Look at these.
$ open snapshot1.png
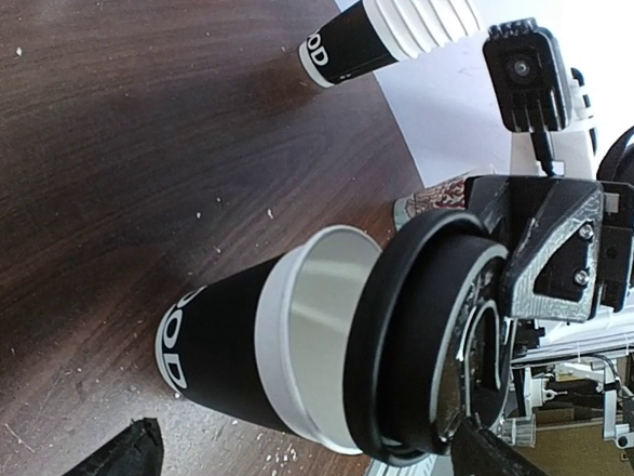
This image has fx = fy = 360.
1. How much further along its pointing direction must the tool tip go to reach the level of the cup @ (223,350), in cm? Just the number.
4.0
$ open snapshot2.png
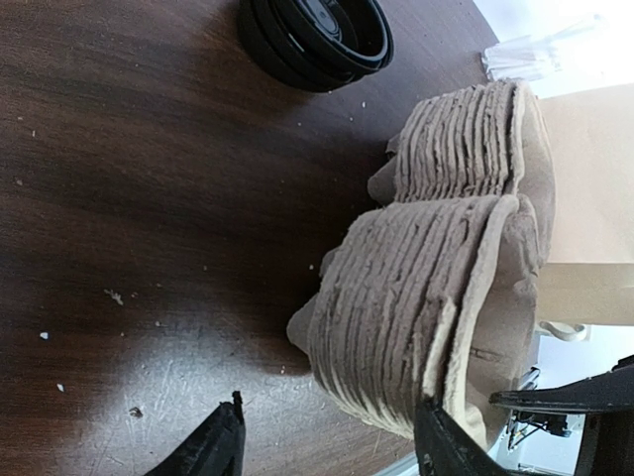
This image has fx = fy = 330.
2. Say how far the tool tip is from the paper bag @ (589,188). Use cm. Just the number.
25.6
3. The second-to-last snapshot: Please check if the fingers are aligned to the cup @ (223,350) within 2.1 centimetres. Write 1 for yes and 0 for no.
0
